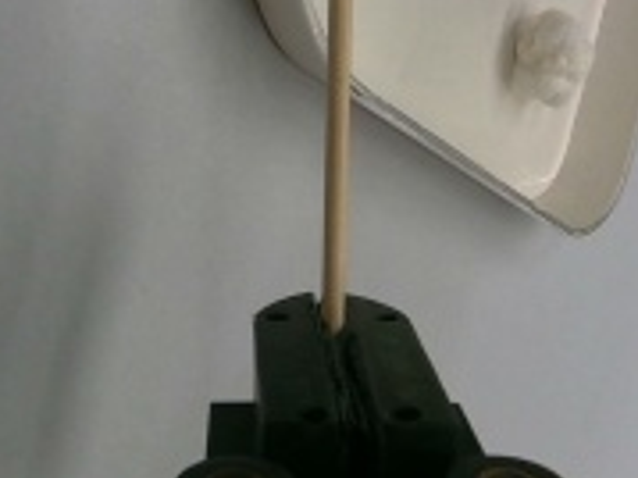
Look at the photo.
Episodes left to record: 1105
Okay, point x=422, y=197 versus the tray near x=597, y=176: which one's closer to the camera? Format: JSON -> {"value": "point x=422, y=197"}
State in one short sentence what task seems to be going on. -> The gripper is holding a thin wooden stick near a tray with a pale lump in it, perhaps to poke or pick up the lump.
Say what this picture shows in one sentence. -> It shows a black gripper holding a slim wooden stick over a light grey surface, beside a cream tray containing a small whitish lump.
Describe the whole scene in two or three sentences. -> A black gripper at the bottom of the view holds a thin wooden stick that points up and out of the top of the frame. At the upper right is part of a cream-coloured tray with a dark rim, with a small pale lump inside it. Everything is set against a plain light grey surface.
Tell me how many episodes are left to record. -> There are 1105 episodes left to record.
